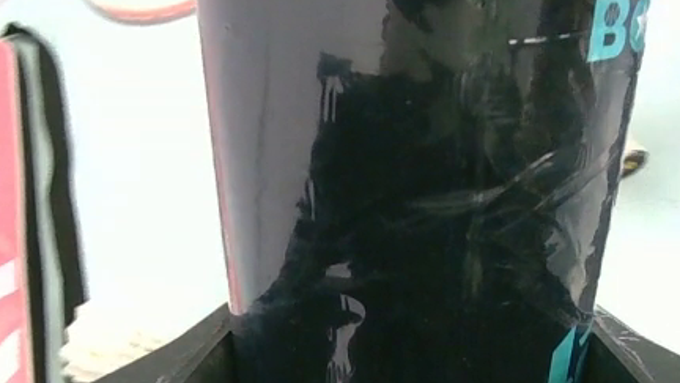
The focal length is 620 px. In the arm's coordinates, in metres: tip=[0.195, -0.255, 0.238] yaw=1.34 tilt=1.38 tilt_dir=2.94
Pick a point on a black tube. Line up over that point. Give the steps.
Black tube: pixel (422, 19)
Where the gripper would land: (414, 309)
Gap right in the image ≈ 0.016 m
Gap up in the image ≈ 0.006 m
Image right, in the arm's axes = (cos(yaw), sin(yaw)) = (cos(1.34), sin(1.34)) = (0.229, 0.973)
Image up, in the arm's axes = (-sin(yaw), cos(yaw)) = (-0.973, 0.229)
Move = gap right × image right + gap up × image up = 0.016 × (0.229, 0.973) + 0.006 × (-0.973, 0.229) = (-0.002, 0.017) m
Goal = tip + move = (0.195, -0.255) + (-0.002, 0.017) = (0.193, -0.238) m
Length of the move = √((-0.002)² + 0.017²) = 0.017 m
Lined up already (within 0.02 m)? 0.017 < 0.02, so yes
